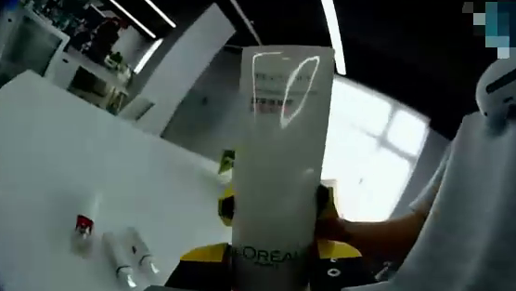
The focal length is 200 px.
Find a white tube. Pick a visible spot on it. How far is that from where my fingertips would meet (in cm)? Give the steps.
Where the fingertips would meet: pixel (268, 228), depth ≈ 12.4 cm
White tube: pixel (286, 80), depth ≈ 8.8 cm
Ahead = object depth - fingertip depth = 8.8 - 12.4 = -3.6 cm
Right of the fingertips ≈ 0.9 cm
Down from the fingertips ≈ -8.4 cm
Total distance = √(ahead² + right² + down²) = √((-3.6)² + 0.9² + (-8.4)²) = 9.2 cm
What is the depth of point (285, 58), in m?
0.090
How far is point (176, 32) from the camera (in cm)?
239.3
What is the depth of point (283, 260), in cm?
8.5
